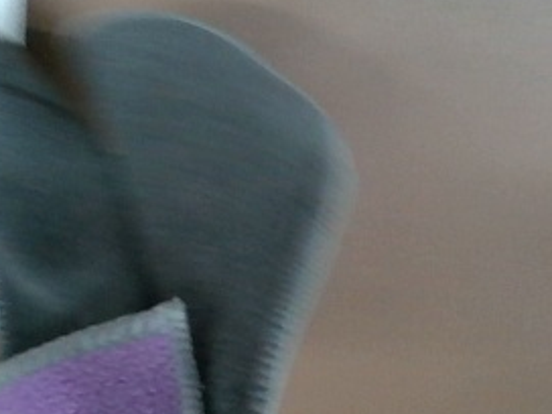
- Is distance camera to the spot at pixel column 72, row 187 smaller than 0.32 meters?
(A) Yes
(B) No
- A
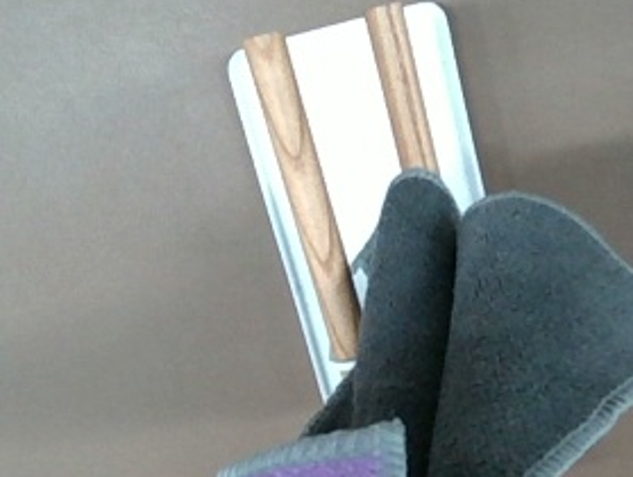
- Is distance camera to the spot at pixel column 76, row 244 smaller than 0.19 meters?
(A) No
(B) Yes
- A
